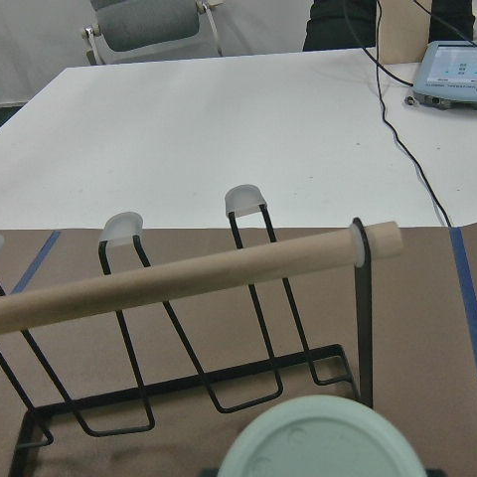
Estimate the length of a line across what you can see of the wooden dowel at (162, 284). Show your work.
True size ~ 1.3 cm
Opposite edges: (159, 266), (166, 299)
Size in pixels = sqrt((166 - 159)**2 + (299 - 266)**2) = 34 px
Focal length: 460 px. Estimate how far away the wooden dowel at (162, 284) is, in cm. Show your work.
Depth = focal length * true size / size in pixels = 460 * 1.3 / 34 = 17.6 cm
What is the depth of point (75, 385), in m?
0.35
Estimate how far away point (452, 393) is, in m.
0.31
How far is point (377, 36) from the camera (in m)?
0.92
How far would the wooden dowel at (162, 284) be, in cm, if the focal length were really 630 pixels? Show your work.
Depth = focal length * true size / size in pixels = 630 * 1.3 / 34 = 24.1 cm
